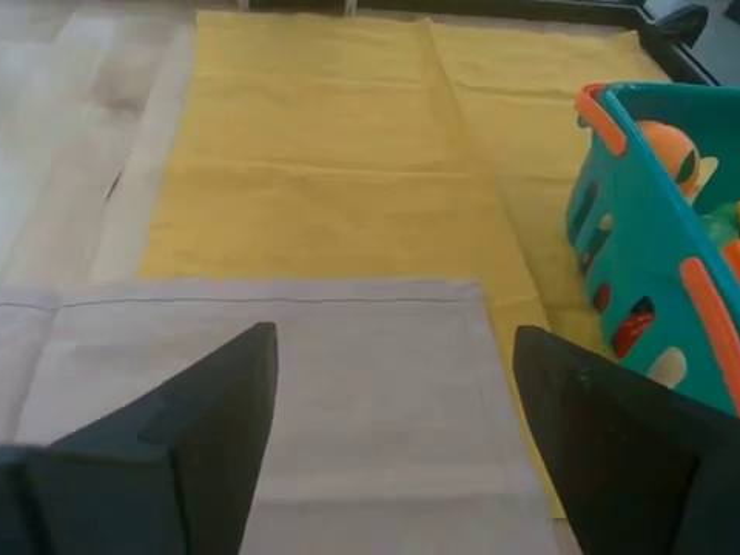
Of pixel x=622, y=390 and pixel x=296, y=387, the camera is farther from pixel x=296, y=387.
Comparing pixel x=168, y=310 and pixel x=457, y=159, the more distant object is pixel x=457, y=159.
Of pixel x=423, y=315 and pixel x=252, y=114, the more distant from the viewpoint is pixel x=252, y=114.
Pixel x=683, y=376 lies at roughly 218 mm from the camera.
